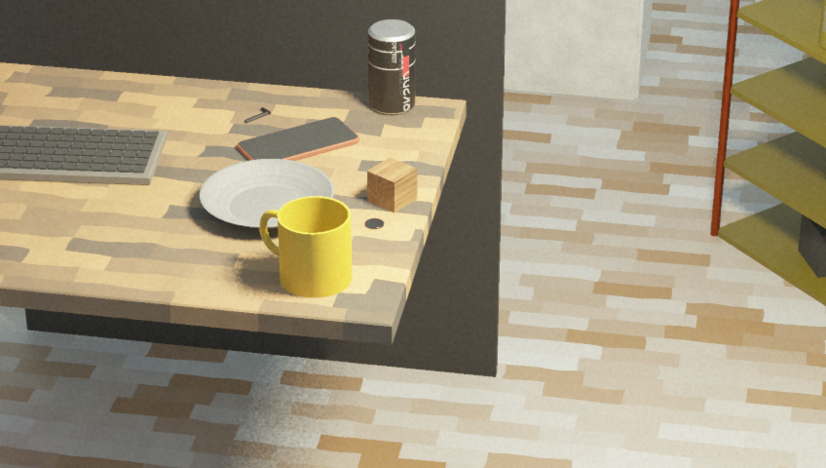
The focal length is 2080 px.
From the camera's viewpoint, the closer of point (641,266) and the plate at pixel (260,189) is the plate at pixel (260,189).
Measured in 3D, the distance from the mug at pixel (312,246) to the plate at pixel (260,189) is 0.3 m.
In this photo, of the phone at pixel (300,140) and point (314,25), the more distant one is point (314,25).
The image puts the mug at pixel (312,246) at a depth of 2.5 m.
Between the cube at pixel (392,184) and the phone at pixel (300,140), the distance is 0.2 m.
